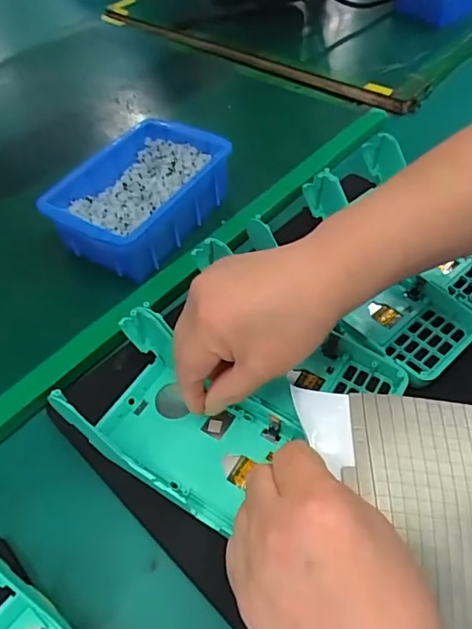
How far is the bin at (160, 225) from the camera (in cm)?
43.0
